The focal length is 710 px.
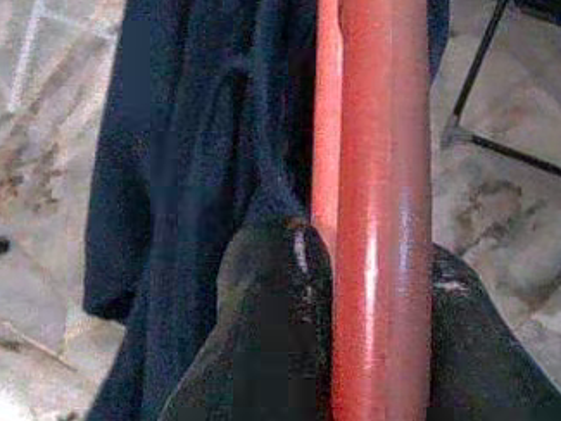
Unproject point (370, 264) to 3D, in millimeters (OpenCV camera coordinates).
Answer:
(8, 5, 62)

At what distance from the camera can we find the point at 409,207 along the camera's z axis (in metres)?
0.063

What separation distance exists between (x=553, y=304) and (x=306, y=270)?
120.7cm

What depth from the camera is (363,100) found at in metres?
0.066

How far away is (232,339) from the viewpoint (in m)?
0.068

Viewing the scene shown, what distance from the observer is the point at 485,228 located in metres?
1.277

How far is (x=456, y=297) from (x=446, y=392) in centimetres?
1.3

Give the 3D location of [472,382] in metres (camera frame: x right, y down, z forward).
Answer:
(0.017, 0.015, 0.062)

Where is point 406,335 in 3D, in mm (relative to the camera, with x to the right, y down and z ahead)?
(11, 11, 61)

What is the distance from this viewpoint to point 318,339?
6.8cm

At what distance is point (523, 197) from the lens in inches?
53.75

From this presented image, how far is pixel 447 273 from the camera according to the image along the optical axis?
0.076 m

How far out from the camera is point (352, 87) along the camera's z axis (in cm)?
6.8

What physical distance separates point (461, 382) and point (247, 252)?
2.9 centimetres

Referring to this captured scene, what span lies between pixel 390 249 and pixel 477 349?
0.014 metres

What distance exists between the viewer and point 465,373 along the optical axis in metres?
0.063
